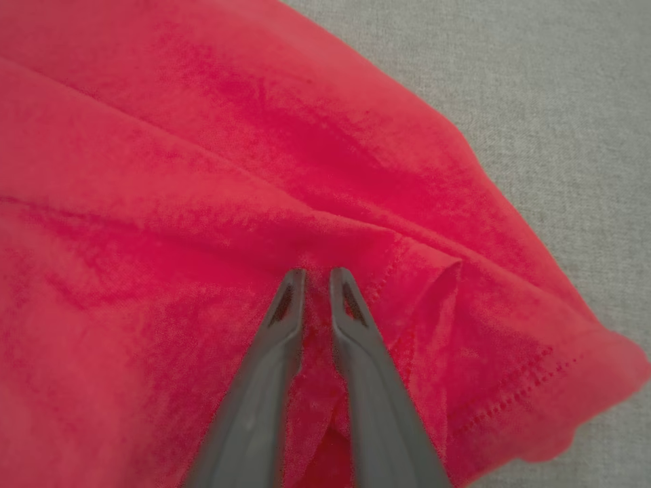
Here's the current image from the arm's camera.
What's the distance to the spot at pixel (x=188, y=284) from the camera position? -> 10.7 centimeters from the camera.
depth of the spot at pixel (x=407, y=198) -> Around 12.7 centimeters.
Less than 7.6 centimeters between the lens and the spot at pixel (x=154, y=96)? (Y/N) -> N.
the depth at the spot at pixel (x=551, y=238)? -> The camera is 12.7 centimeters from the spot at pixel (x=551, y=238).
